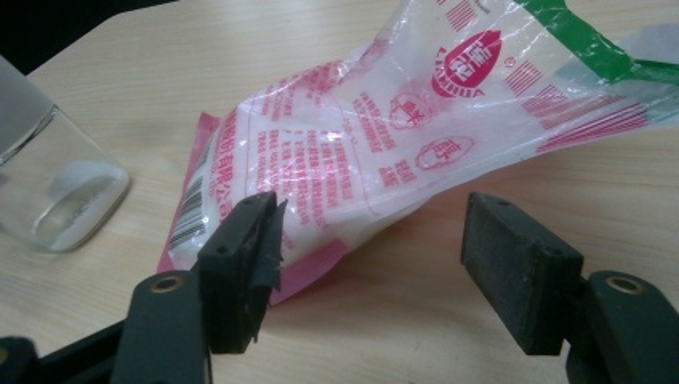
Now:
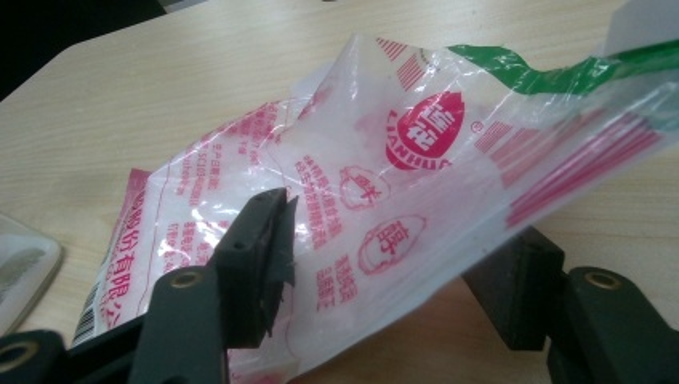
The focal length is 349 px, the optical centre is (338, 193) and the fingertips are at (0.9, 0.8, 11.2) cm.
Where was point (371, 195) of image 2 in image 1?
[415, 119]
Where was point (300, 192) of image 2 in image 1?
[356, 122]
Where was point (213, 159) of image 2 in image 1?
[288, 97]
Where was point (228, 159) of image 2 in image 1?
[300, 100]
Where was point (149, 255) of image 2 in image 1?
[246, 154]
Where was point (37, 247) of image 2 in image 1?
[109, 174]
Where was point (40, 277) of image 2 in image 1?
[113, 198]
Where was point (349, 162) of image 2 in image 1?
[399, 93]
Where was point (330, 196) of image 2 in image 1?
[382, 122]
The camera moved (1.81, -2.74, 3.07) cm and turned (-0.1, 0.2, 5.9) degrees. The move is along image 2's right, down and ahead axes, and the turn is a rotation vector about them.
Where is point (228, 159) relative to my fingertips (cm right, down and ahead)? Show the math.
Same point in image 1: (300, 100)
Lens distortion: small
With the camera's turn undone = (300, 100) rotated by (0.1, -0.2, -5.9) degrees = (289, 104)
Shift in x = 289 - 228 = 61 px
Pixels from centre = 289 - 338 = -49 px
Depth = (focal length * move right - pixels from centre * move ahead) / shift = (349 * 1.81 - (-49) * 3.07) / 61 = (631.69 - (-150.43)) / 61 = 782.12 / 61 = 12.8 cm
Right of the camera = (x - centre x) * depth / focal length = (228 - 338) * 12.8 / 349 = -4.0 cm
Down from the camera = (y - centre y) * depth / focal length = (159 - 193) * 12.8 / 349 = -1.2 cm
Offset = (right, down, depth) - fingertips = (-4.0, -1.2, 12.8) - (0.9, 0.8, 11.2) = (-4.9, -2.0, 1.6) cm
If I closed now, would that point be between the fingertips? no
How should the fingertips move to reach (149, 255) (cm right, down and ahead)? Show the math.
Same point in image 1: (246, 154)
Lens distortion: small
With the camera's turn undone = (246, 154) rotated by (0.1, -0.2, -5.9) degrees = (241, 163)
Shift in x = 241 - 149 = 92 px
Pixels from centre = 241 - 338 = -97 px
Depth = (focal length * move right - pixels from centre * move ahead) / shift = (349 * 1.81 - (-97) * 3.07) / 92 = (631.69 - (-297.79)) / 92 = 929.48 / 92 = 10.1 cm
Right of the camera = (x - centre x) * depth / focal length = (149 - 338) * 10.1 / 349 = -5.5 cm
Down from the camera = (y - centre y) * depth / focal length = (255 - 193) * 10.1 / 349 = 1.8 cm
Offset = (right, down, depth) - fingertips = (-5.5, 1.8, 10.1) - (0.9, 0.8, 11.2) = (-6.4, 1.0, -1.1) cm
If I closed now, would that point be between the fingertips? no
